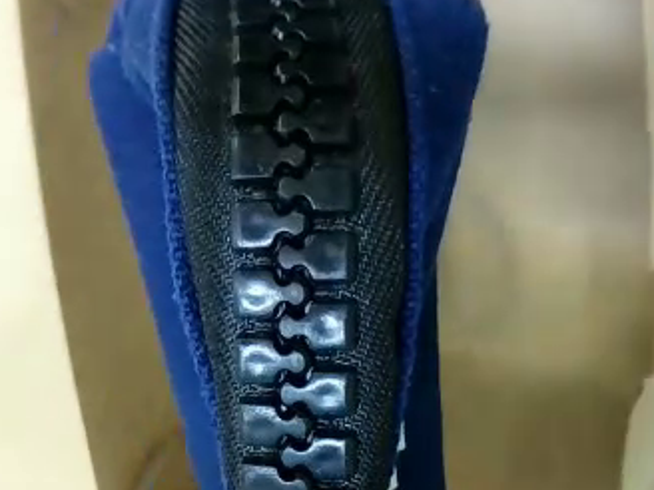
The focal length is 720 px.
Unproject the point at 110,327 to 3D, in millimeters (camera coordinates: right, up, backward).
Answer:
(-77, -29, -251)

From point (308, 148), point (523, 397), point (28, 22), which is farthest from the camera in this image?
point (523, 397)

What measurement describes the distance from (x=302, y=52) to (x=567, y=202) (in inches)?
7.19

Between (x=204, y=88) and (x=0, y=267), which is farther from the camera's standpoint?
(x=0, y=267)

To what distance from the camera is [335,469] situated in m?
0.079

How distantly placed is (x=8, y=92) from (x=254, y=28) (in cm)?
17.2

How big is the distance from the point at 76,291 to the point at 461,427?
15.3 centimetres

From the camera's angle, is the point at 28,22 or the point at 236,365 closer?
the point at 236,365

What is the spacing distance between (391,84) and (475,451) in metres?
0.224

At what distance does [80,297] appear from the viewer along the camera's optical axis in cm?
23.8

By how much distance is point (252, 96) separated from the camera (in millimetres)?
75

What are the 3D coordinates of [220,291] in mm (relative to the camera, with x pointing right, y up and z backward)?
(-11, -5, -77)

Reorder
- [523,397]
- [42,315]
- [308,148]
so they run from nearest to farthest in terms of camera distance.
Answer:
[308,148] < [42,315] < [523,397]

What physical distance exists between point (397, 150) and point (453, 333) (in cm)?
19.8

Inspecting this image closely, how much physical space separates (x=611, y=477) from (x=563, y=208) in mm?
103

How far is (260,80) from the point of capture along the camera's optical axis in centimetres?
7.5

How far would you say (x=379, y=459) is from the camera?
0.081 metres

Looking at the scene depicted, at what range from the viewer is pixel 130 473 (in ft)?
0.862

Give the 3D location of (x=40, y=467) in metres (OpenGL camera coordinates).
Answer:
(-0.109, -0.083, -0.252)

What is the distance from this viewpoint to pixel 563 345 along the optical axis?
24.9 centimetres

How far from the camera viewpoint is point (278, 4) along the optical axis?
0.078 m

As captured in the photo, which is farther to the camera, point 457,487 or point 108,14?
point 457,487

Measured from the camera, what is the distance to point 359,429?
7.8 cm
